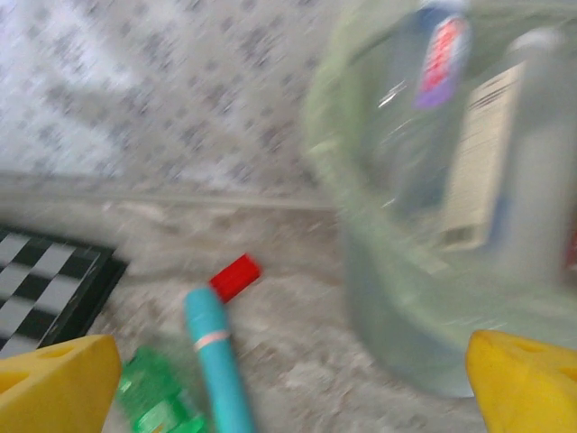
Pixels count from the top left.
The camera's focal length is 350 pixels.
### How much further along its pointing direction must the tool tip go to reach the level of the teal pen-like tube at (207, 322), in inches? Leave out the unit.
9.4

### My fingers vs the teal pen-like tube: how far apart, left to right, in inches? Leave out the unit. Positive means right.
-3.6

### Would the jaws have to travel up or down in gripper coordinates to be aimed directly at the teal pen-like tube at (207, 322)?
down

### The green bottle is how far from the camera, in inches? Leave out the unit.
13.0

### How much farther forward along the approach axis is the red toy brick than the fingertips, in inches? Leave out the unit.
12.3

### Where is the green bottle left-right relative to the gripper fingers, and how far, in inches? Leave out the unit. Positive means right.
-5.0

